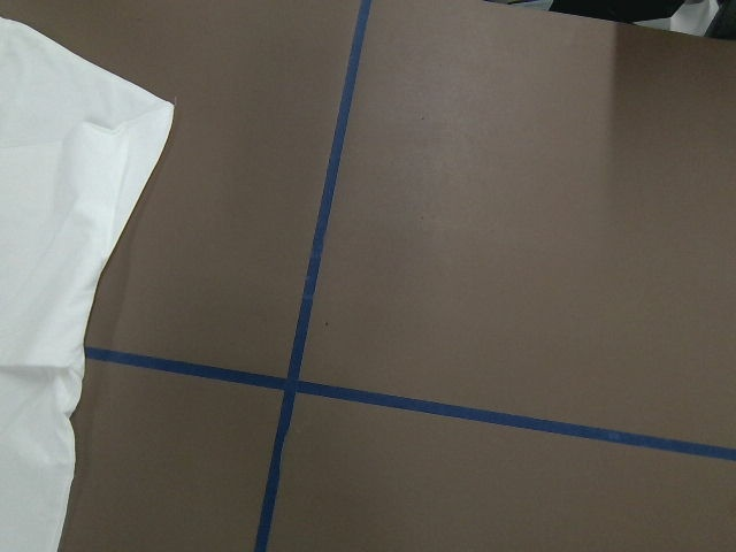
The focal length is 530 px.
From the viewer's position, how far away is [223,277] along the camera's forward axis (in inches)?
18.56

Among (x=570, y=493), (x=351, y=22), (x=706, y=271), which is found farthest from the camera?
(x=351, y=22)

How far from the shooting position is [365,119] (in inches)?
19.83

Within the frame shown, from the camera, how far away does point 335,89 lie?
509 millimetres

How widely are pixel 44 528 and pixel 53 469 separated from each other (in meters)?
0.05

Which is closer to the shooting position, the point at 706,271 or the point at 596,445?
the point at 596,445

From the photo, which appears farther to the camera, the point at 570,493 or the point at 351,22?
the point at 351,22

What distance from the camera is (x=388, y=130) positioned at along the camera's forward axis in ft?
1.65

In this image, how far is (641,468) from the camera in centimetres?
44.9

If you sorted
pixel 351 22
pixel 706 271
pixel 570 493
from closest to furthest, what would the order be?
pixel 570 493 → pixel 706 271 → pixel 351 22

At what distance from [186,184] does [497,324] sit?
0.31 metres

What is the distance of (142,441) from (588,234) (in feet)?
1.41

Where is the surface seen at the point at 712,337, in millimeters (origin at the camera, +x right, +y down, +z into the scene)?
(306, 56, 473)

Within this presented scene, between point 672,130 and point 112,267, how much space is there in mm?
537

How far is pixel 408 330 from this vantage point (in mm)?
467

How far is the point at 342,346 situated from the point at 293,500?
13.2 centimetres

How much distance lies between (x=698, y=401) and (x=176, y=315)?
0.46 metres

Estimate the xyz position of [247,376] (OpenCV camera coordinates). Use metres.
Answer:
(-0.104, 0.088, 0.455)

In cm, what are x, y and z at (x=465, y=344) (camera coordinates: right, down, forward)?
(8.4, 6.1, 46.5)

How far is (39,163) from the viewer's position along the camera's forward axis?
1.601 feet

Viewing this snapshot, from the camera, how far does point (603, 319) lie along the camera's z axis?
473 millimetres

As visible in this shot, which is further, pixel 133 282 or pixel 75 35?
pixel 75 35

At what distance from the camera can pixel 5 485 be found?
1.414 ft
